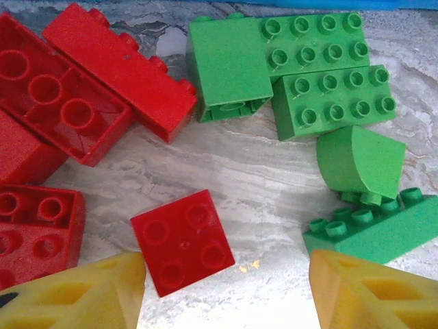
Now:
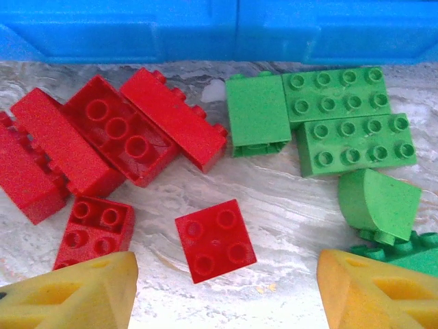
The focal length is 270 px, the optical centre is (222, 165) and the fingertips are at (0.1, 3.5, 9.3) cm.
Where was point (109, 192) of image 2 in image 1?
[45, 177]
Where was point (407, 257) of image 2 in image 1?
[393, 216]
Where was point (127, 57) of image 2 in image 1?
out of view
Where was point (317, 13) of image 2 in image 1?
out of view
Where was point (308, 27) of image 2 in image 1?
out of view
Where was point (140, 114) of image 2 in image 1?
[78, 69]
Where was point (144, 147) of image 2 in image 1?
[88, 113]
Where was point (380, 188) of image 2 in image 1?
[368, 146]
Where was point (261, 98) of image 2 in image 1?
[233, 46]
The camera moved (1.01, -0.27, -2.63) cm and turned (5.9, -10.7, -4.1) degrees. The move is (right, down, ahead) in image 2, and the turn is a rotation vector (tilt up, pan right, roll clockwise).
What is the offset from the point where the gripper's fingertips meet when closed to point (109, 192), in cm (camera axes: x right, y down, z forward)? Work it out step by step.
Same point in image 1: (45, 177)
Lens distortion: small
With the camera's turn undone = (45, 177) rotated by (-5.9, 10.7, 4.1) degrees = (108, 193)
Shift in x = 108 - 109 = -1 px, too small to triangulate
Depth by eye ≈ 16.3 cm
Right of the camera = (x - centre x) · depth / focal length = (109 - 222) · 16.3 / 270 = -6.8 cm
Down from the camera = (y - centre y) · depth / focal length = (192 - 165) · 16.3 / 270 = 1.6 cm
From the fingertips = (right, down, depth) - fingertips = (-6.8, 1.6, 16.3) - (0.1, 3.5, 9.3) = (-6.9, -1.9, 7.0) cm
Between the fingers? no
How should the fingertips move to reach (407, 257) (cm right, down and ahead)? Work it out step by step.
Same point in image 1: (393, 216)
Lens distortion: small
With the camera's turn undone = (393, 216) rotated by (-5.9, 10.7, 4.1) degrees = (475, 273)
Shift in x = 475 - 407 = 68 px
Pixels from centre = 475 - 222 = 253 px
Depth = (focal length · move right - pixels from centre · move ahead) / shift = (270 · 1.01 - 253 · (-2.63)) / 68 = (272.7 - (-665.39)) / 68 = 938.09 / 68 = 13.8 cm
Right of the camera ≈ 9.6 cm
Down from the camera ≈ 4.8 cm
From the fingertips = (right, down, depth) - fingertips = (9.6, 4.8, 13.8) - (0.1, 3.5, 9.3) = (9.5, 1.3, 4.5) cm
Between the fingers? no
